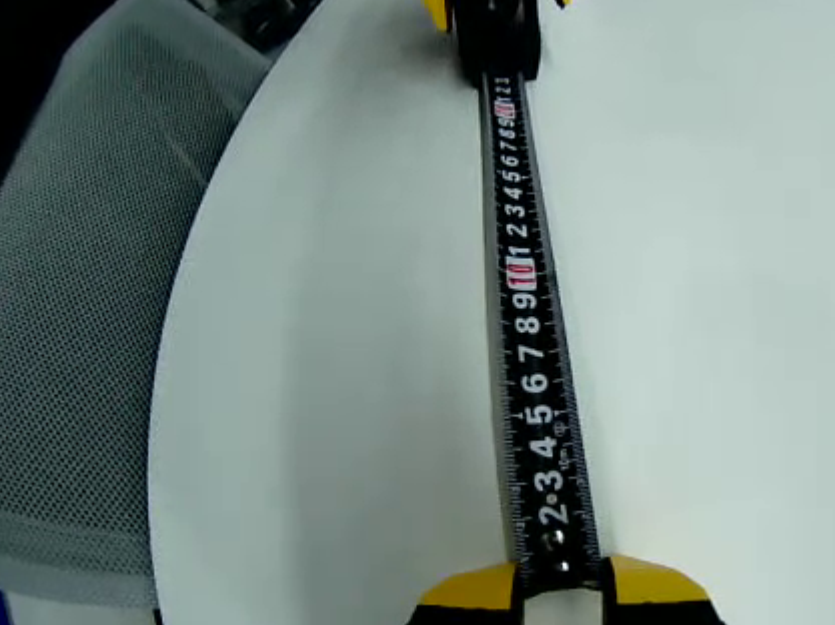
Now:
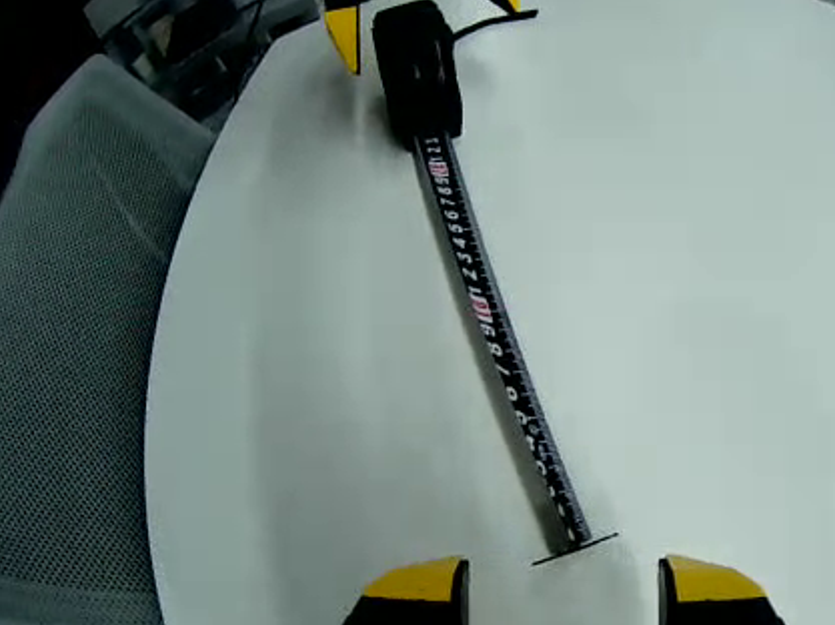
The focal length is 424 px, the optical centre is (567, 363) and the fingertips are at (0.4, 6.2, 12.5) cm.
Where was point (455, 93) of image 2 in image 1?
[535, 32]
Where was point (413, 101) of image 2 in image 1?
[486, 33]
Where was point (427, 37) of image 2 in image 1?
out of view
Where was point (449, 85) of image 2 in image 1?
[528, 24]
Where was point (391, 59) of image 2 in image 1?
out of view
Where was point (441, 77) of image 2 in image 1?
[520, 14]
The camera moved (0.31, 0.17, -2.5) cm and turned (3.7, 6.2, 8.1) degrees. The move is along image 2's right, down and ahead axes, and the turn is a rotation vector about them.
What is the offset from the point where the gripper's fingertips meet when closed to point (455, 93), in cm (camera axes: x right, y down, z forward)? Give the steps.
Same point in image 1: (535, 32)
Lens distortion: too large to triangulate
Depth by eye ≈ 21.0 cm
Right of the camera ≈ -6.7 cm
Down from the camera ≈ -16.2 cm
Offset = (right, down, depth) - fingertips = (-6.7, -16.2, 21.0) - (0.4, 6.2, 12.5) = (-7.1, -22.4, 8.5) cm
Between the fingers? no
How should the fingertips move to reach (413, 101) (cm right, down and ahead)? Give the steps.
Same point in image 1: (486, 33)
Lens distortion: too large to triangulate
Depth by eye ≈ 20.1 cm
Right of the camera ≈ -9.0 cm
Down from the camera ≈ -15.3 cm
Offset = (right, down, depth) - fingertips = (-9.0, -15.3, 20.1) - (0.4, 6.2, 12.5) = (-9.4, -21.5, 7.6) cm
Between the fingers? no
